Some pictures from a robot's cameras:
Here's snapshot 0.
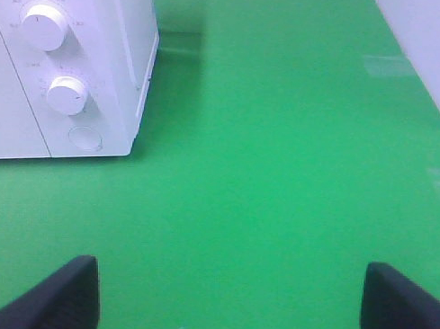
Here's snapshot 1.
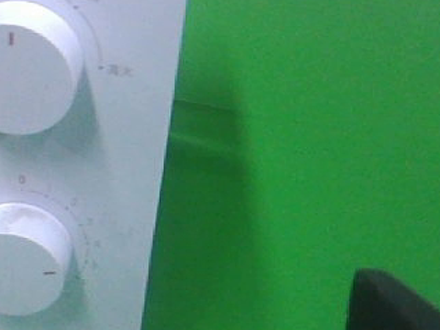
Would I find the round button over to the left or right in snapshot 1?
left
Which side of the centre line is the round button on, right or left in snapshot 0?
left
